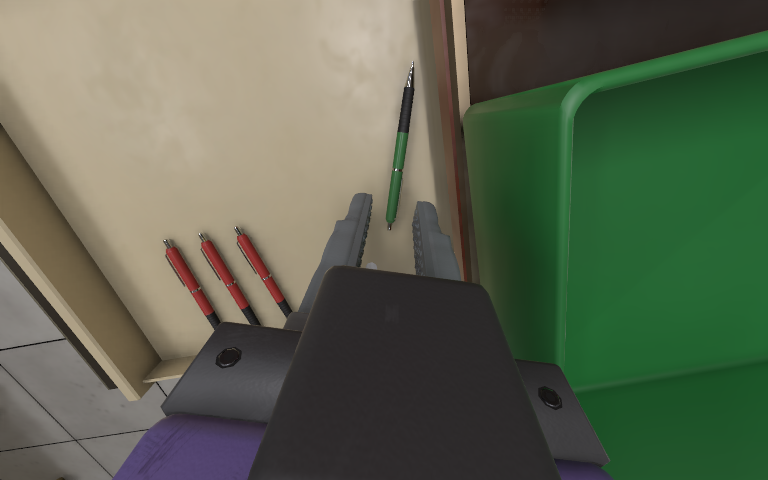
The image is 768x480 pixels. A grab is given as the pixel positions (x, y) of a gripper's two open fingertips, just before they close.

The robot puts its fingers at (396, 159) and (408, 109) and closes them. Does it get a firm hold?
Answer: No

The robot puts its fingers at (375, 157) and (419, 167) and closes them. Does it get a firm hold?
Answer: Yes

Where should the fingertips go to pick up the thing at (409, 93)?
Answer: [[381, 153], [416, 157]]

